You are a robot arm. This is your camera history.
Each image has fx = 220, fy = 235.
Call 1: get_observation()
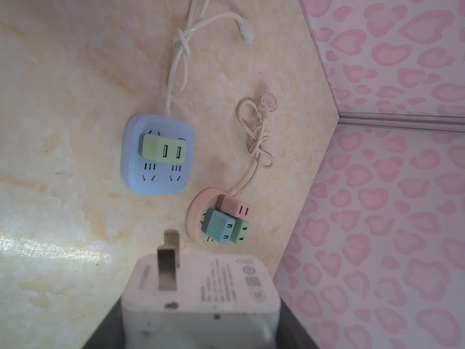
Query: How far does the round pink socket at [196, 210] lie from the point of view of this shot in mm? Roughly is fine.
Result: 368 mm.
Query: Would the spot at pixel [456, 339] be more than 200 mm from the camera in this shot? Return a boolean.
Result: True
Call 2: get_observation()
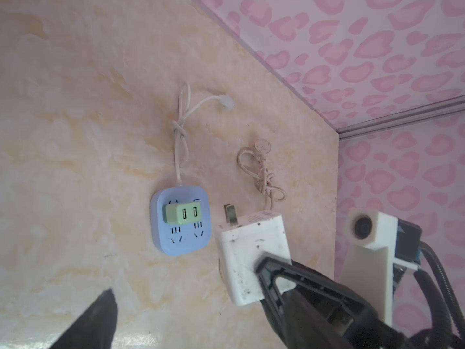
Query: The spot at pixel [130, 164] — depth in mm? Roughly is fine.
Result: 316 mm.
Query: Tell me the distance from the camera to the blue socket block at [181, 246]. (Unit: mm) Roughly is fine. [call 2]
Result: 329 mm.
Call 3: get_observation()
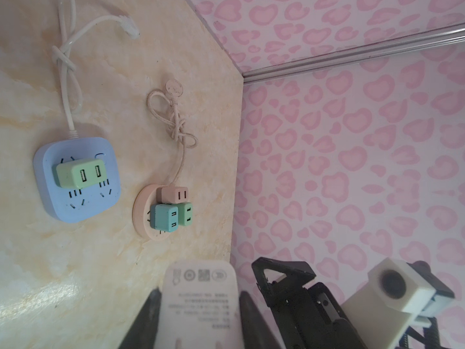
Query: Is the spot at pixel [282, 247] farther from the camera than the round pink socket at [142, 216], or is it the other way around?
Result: The spot at pixel [282, 247].
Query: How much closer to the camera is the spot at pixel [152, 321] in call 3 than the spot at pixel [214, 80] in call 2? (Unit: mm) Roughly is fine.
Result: 387 mm.
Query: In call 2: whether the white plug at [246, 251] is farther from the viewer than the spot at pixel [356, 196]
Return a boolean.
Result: False
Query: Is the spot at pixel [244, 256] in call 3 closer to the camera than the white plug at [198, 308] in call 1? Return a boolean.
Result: False
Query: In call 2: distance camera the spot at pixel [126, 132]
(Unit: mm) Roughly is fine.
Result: 316 mm.
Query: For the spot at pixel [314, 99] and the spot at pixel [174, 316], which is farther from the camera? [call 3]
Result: The spot at pixel [314, 99].
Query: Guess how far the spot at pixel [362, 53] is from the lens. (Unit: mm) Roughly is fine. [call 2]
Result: 583 mm.
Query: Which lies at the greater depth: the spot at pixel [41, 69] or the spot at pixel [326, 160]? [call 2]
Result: The spot at pixel [326, 160].
